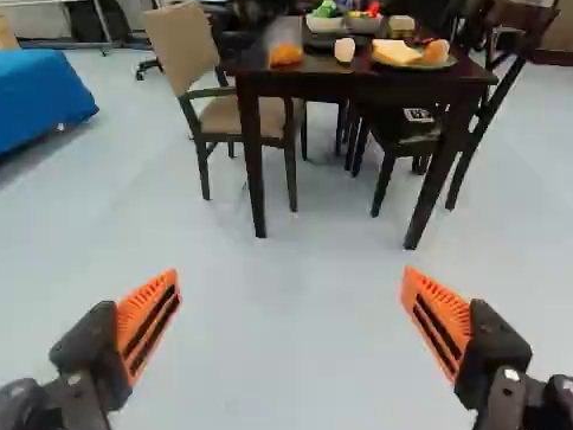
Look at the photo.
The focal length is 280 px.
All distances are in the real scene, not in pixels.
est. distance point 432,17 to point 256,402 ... 4.37 m
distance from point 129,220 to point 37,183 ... 0.80 m
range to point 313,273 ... 1.18 m
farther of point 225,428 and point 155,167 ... Point 155,167
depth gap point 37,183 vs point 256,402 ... 0.87 m
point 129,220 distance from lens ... 1.44 m
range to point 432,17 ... 3.42 m
